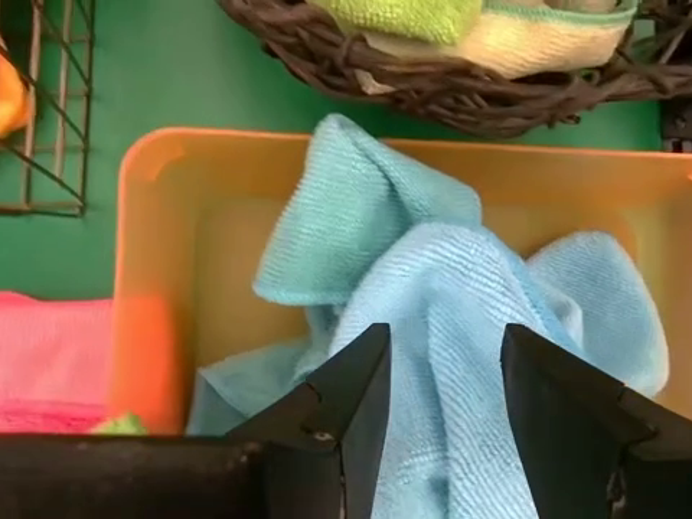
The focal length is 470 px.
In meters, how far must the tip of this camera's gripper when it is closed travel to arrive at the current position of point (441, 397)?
0.038

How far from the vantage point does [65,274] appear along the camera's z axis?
0.237m

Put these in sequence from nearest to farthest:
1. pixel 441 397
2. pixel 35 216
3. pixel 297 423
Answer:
pixel 297 423, pixel 441 397, pixel 35 216

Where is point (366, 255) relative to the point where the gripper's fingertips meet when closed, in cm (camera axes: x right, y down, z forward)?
(-1.3, -2.1, 4.8)

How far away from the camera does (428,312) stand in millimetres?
141

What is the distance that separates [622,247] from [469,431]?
0.155 metres

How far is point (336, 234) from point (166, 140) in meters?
0.075

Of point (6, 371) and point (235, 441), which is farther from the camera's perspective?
point (6, 371)

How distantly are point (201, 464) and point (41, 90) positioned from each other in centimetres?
24.5

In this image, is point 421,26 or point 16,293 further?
point 16,293

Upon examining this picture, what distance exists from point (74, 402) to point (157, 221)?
8.7cm

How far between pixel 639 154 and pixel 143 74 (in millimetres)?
238

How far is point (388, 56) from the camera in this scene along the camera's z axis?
0.447 feet

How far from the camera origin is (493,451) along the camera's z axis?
132 mm

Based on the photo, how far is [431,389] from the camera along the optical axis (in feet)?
0.460

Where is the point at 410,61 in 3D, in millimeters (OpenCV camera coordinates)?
(19, -58, 136)

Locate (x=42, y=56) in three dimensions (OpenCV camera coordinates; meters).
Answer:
(-0.150, -0.101, 0.246)

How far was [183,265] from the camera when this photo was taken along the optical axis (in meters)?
0.219

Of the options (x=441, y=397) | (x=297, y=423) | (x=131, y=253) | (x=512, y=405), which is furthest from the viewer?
(x=131, y=253)

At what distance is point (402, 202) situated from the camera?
0.506ft

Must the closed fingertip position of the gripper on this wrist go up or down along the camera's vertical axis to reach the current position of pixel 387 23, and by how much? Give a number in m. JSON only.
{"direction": "up", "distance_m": 0.094}

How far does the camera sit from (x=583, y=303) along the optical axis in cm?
22.5

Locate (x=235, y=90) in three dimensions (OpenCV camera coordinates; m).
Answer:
(-0.056, -0.088, 0.249)

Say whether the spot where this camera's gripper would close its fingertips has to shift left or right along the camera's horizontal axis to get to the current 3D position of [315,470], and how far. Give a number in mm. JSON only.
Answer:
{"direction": "left", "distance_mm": 24}

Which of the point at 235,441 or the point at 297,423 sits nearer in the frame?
the point at 235,441

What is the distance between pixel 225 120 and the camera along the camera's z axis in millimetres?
247

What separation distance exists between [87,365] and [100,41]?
16.2 cm
